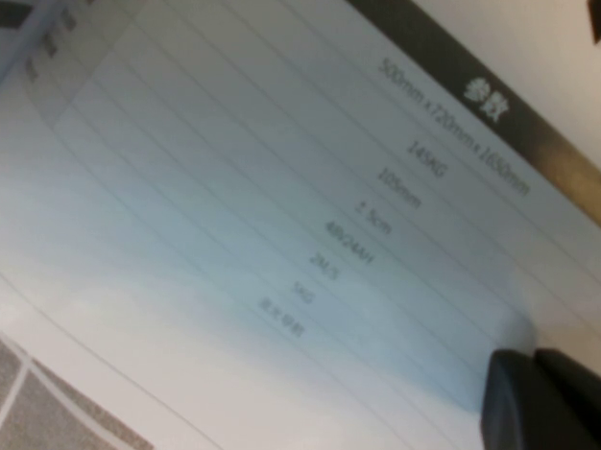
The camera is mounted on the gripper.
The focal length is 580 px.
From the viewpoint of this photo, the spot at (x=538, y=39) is 114 mm away.
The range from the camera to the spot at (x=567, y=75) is 114 mm.
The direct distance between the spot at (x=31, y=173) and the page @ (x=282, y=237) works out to 59 mm.
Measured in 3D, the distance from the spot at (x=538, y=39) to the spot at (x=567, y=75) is 9 mm.
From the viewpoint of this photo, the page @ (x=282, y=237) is 125 mm away.
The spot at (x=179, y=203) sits 126 mm from the camera.
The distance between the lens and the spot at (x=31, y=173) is 132 mm.
